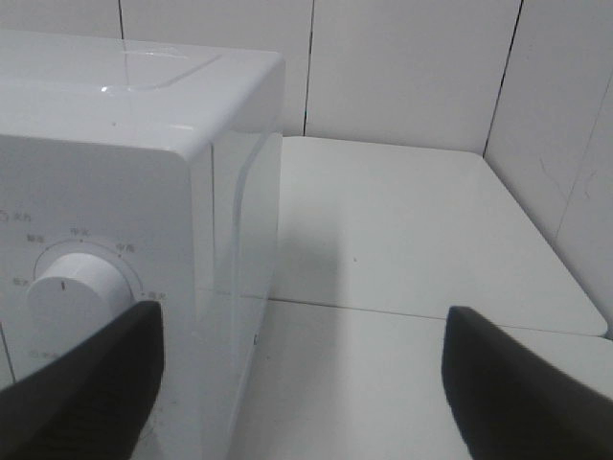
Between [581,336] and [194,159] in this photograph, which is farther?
[581,336]

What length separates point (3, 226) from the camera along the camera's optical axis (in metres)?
0.199

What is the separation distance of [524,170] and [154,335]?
0.766 metres

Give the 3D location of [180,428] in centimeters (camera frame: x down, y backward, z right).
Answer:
(10.9, -24.3, -6.3)

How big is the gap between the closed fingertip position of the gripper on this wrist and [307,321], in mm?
364

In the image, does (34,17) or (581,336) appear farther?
(34,17)

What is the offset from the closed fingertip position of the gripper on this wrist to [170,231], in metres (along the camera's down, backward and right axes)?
(-0.024, -0.075, -0.056)

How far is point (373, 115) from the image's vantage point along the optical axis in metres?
0.921

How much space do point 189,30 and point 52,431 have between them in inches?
34.52

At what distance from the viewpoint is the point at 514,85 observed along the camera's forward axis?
0.840 metres

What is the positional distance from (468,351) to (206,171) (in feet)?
0.442

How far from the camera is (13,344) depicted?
0.746 ft

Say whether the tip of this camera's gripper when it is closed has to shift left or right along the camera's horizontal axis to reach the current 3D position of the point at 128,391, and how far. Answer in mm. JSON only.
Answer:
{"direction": "left", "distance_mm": 36}

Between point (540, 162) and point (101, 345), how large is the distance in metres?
0.739

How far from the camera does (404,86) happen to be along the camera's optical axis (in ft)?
2.915

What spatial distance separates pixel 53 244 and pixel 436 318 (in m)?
0.392

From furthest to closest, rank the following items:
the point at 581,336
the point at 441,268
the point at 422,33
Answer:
1. the point at 422,33
2. the point at 441,268
3. the point at 581,336

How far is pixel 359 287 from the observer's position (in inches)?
21.03

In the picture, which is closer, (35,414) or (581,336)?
(35,414)

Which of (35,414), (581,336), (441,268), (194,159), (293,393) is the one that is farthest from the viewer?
(441,268)

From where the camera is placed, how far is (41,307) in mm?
196

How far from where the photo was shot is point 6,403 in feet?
0.232

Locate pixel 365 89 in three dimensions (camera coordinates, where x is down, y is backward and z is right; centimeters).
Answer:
(-23.0, -89.6, 10.9)

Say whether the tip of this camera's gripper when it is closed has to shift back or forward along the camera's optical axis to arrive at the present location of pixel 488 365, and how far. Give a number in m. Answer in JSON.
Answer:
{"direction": "back", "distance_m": 0.023}

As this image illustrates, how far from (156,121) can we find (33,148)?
0.161ft

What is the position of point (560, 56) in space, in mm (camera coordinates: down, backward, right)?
(-222, -685, 359)

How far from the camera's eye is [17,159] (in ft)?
0.610
